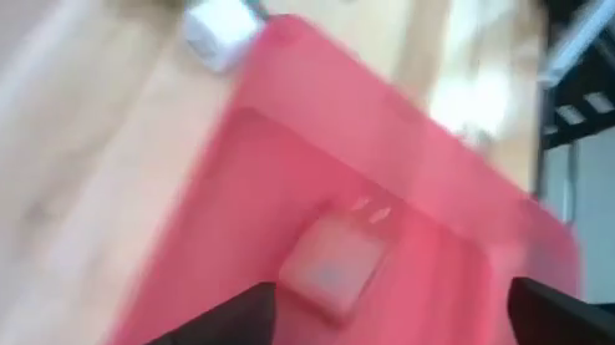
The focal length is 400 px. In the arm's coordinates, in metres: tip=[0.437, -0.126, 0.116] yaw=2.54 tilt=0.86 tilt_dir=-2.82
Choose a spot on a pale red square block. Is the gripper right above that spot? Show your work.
Pale red square block: pixel (331, 264)
Spot straight below the gripper: (243, 324)
Error right in the image ≈ 0.038 m
Error up in the image ≈ 0.032 m
Image right, in the arm's axes = (cos(yaw), sin(yaw)) = (cos(2.54), sin(2.54)) = (-0.824, 0.566)
Image up, in the arm's axes = (-sin(yaw), cos(yaw)) = (-0.566, -0.824)
Move = error right · image right + error up · image up = 0.038 · (-0.824, 0.566) + 0.032 · (-0.566, -0.824) = (-0.049, -0.005) m
Target = tip + move = (0.437, -0.126) + (-0.049, -0.005) = (0.388, -0.131) m
Length of the move = √((-0.049)² + (-0.005)²) = 0.049 m
Lined up (within 0.02 m)? 0.049 ≥ 0.02, so no
